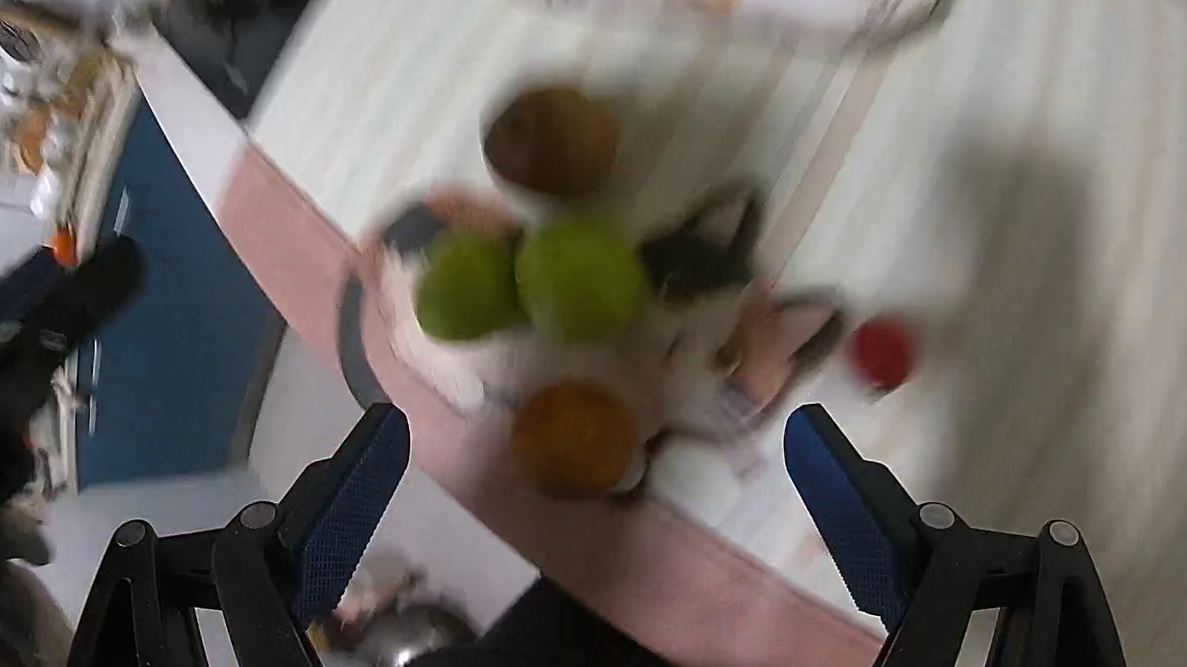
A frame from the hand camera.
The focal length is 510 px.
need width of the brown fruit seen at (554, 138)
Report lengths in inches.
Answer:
The brown fruit seen at (554, 138): about 2.3 inches.
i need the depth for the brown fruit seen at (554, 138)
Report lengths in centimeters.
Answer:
Approximately 21.8 centimeters.
